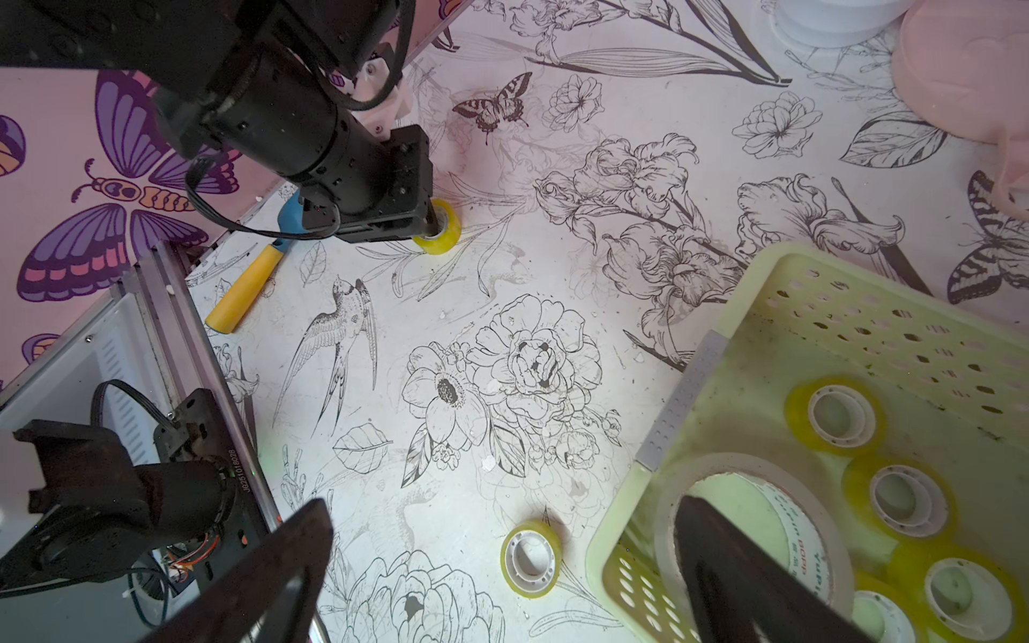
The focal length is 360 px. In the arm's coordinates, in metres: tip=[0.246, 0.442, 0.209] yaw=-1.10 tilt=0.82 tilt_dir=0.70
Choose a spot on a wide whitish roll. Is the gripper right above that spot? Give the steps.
Wide whitish roll: at (803, 522)
Going straight down, the gripper lands at: (569, 475)
Error right in the picture ≈ 0.136 m
Error up in the picture ≈ -0.019 m
Picture right, in the arm's axes = (cos(yaw), sin(yaw)) = (cos(-1.10), sin(-1.10)) = (0.454, -0.891)
Picture up, in the arm's axes = (-sin(yaw), cos(yaw)) = (0.891, 0.454)
Move = error right × picture right + error up × picture up = 0.136 × (0.454, -0.891) + (-0.019) × (0.891, 0.454) = (0.045, -0.130) m
New position = tip + move = (0.246, 0.442) + (0.045, -0.130) = (0.291, 0.312) m
Length of the move = √(0.045² + (-0.130)²) = 0.138 m
Lined up (within 0.02 m)? 0.138 ≥ 0.02, so no
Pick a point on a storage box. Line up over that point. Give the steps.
Storage box: at (778, 262)
Going straight down, the gripper lands at: (569, 475)
Error right in the picture ≈ 0.131 m
Error up in the picture ≈ 0.113 m
Picture right, in the arm's axes = (cos(yaw), sin(yaw)) = (cos(-1.10), sin(-1.10)) = (0.454, -0.891)
Picture up, in the arm's axes = (-sin(yaw), cos(yaw)) = (0.891, 0.454)
Move = error right × picture right + error up × picture up = 0.131 × (0.454, -0.891) + 0.113 × (0.891, 0.454) = (0.160, -0.065) m
New position = tip + move = (0.246, 0.442) + (0.160, -0.065) = (0.406, 0.377) m
Length of the move = √(0.160² + (-0.065)²) = 0.173 m
Lined up before the move (within 0.02 m)? 0.173 ≥ 0.02, so no
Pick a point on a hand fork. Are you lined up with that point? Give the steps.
Hand fork: at (245, 296)
Going straight down, the gripper lands at: (569, 475)
Error right in the picture ≈ -0.336 m
Error up in the picture ≈ 0.161 m
Picture right, in the arm's axes = (cos(yaw), sin(yaw)) = (cos(-1.10), sin(-1.10)) = (0.454, -0.891)
Picture up, in the arm's axes = (-sin(yaw), cos(yaw)) = (0.891, 0.454)
Move = error right × picture right + error up × picture up = -0.336 × (0.454, -0.891) + 0.161 × (0.891, 0.454) = (-0.009, 0.372) m
New position = tip + move = (0.246, 0.442) + (-0.009, 0.372) = (0.237, 0.814) m
Length of the move = √((-0.009)² + 0.372²) = 0.372 m
Lined up (within 0.02 m)? 0.372 ≥ 0.02, so no
